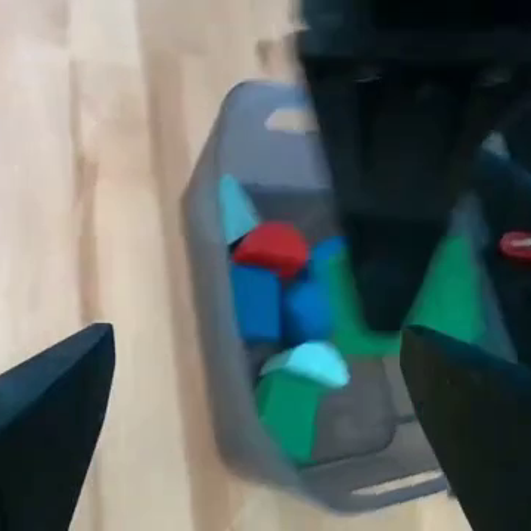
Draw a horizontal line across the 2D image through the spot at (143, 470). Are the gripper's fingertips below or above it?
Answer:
In the 2D image, the gripper's fingertips are above the spot at (143, 470).
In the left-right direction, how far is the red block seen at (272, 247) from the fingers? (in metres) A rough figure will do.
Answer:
Centering the tool tip on the red block seen at (272, 247) calls for a sideways translation of 0.02 metres right.
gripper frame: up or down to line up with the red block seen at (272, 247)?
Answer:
To aim directly at the red block seen at (272, 247), the end effector must shift, in its own frame, down.
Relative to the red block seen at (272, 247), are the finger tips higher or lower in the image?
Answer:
In the image, the finger tips appear lower than the red block seen at (272, 247).
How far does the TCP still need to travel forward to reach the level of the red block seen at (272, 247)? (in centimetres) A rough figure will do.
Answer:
The fingertips would come level with the red block seen at (272, 247) after a forward move of 16 centimetres.
